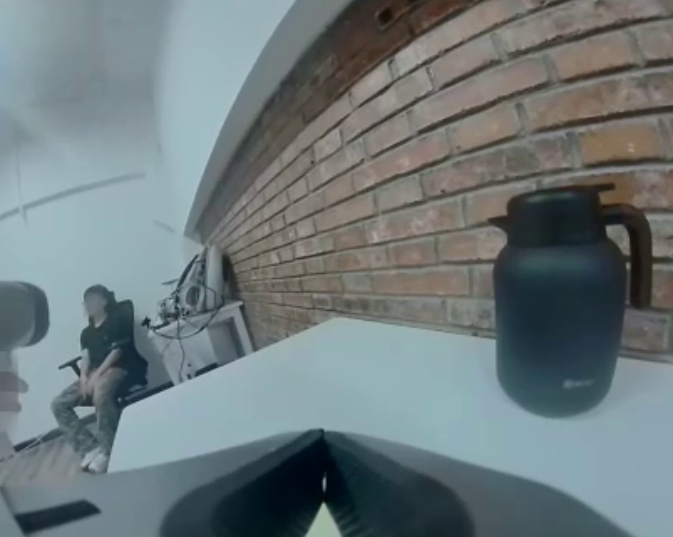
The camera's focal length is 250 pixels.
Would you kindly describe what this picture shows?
A wide-angle view from a gripper shows a dark jug with a handle on a white table beside a brick wall, with a person seated in the background.
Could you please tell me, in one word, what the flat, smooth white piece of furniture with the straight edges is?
Table
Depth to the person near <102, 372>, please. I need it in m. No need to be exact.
Along the camera's viewing axis, the person near <102, 372> is 1.26 metres out.
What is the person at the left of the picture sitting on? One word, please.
Chair
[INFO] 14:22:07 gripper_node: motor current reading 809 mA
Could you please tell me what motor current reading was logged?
It was 809 mA.
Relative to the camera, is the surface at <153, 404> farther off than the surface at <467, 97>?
Yes.
